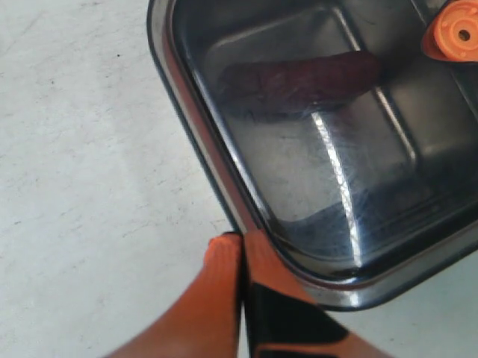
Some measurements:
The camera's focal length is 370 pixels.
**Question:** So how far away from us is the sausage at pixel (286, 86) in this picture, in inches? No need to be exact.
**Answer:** Estimated at 8 in.

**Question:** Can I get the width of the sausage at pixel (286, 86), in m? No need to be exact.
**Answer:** About 0.03 m, judging by the image.

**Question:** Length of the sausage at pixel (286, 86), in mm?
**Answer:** 95 mm, roughly.

